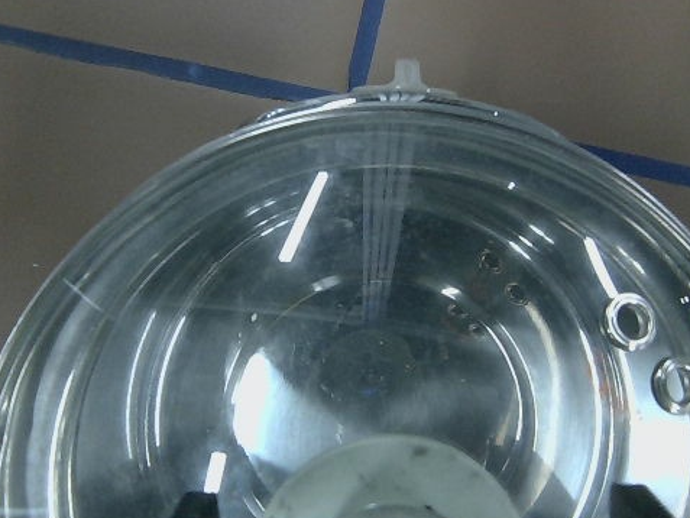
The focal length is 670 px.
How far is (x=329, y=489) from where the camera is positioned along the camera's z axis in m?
0.16

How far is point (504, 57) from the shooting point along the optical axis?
0.32 m

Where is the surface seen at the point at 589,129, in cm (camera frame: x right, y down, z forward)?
(11.8, -6.2, 32.2)

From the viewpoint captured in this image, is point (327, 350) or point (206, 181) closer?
point (206, 181)

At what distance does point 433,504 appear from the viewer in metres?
0.16

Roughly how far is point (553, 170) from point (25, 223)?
9.99 inches

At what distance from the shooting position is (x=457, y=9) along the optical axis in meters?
0.32

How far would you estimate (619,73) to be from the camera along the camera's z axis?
0.32 m

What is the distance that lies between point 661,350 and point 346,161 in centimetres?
11.7

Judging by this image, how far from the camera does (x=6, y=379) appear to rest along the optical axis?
0.19 metres

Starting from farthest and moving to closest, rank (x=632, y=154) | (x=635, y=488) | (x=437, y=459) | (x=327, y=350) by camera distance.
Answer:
(x=632, y=154) → (x=327, y=350) → (x=437, y=459) → (x=635, y=488)

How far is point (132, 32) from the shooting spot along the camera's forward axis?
0.33 metres

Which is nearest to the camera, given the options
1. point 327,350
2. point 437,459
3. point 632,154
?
point 437,459

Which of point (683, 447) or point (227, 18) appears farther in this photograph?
point (227, 18)

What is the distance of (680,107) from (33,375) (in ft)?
0.99

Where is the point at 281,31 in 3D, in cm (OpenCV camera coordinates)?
(-3.0, -10.9, 32.4)

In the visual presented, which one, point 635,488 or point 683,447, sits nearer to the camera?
point 635,488

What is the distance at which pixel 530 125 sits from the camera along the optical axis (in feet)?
0.64

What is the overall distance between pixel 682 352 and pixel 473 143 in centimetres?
9.2

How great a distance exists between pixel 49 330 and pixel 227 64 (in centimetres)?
17.4

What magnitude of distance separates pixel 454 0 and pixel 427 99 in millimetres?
147

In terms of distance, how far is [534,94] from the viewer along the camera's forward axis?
0.32 meters

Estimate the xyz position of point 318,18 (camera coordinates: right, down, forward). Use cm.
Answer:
(-1.2, -11.5, 32.3)
